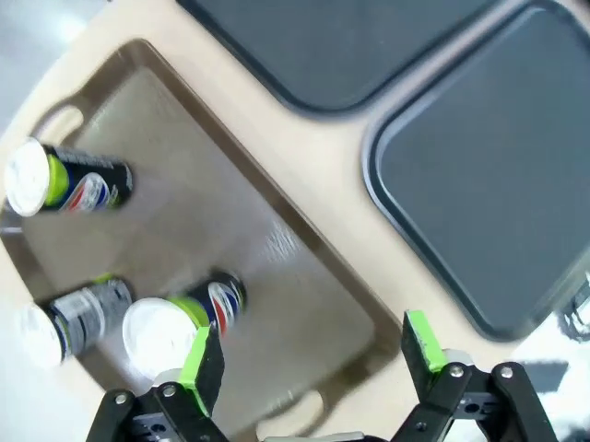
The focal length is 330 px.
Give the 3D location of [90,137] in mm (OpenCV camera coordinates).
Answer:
(-206, -89, 286)

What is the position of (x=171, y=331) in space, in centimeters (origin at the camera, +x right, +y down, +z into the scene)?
(-6.7, 5.7, 16.6)

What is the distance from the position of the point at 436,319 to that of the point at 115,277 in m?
0.305

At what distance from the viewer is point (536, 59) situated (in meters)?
0.248

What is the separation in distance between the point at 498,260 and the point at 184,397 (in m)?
0.288

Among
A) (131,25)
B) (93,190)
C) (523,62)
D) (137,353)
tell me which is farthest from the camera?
(131,25)

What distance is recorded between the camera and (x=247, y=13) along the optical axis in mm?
266

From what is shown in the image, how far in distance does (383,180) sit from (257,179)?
0.347 feet

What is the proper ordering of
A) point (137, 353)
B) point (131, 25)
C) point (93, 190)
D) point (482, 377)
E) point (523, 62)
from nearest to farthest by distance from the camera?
1. point (482, 377)
2. point (137, 353)
3. point (93, 190)
4. point (523, 62)
5. point (131, 25)

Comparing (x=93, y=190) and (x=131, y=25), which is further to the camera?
(x=131, y=25)

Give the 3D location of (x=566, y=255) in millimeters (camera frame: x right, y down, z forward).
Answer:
(281, 31, 263)

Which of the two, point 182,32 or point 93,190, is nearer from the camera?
point 93,190

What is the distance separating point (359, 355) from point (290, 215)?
14.2 cm

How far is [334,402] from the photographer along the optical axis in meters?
0.272

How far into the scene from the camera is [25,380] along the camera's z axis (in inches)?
12.91

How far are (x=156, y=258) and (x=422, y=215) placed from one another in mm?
241

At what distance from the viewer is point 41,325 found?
18.0cm

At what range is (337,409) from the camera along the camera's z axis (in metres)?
0.296

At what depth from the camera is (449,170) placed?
26.6 centimetres

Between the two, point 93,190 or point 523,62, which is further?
point 523,62

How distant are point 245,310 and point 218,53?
0.776 feet

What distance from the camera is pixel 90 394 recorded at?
1.035 feet

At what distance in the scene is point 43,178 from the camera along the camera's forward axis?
168 millimetres
